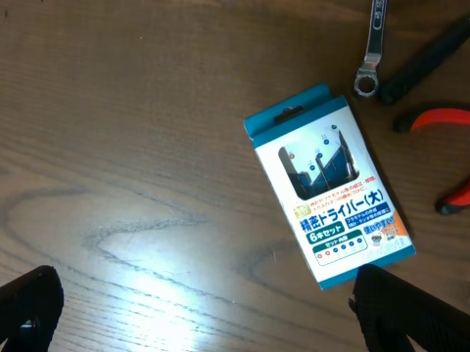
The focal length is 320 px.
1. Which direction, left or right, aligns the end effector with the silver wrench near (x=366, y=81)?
With the gripper as reference, the silver wrench near (x=366, y=81) sits to the right.
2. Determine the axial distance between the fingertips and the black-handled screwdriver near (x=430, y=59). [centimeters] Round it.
For the fingertips to be even with the black-handled screwdriver near (x=430, y=59), the arm must advance 18 cm.
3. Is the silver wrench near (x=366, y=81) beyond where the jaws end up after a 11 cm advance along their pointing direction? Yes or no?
yes
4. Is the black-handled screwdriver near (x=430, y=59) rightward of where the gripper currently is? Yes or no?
yes
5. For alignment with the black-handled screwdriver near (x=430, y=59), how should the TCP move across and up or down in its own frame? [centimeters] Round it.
In the gripper's own frame, pointing the fingers straight at the black-handled screwdriver near (x=430, y=59) calls for a shift of 17 cm right and 5 cm up.
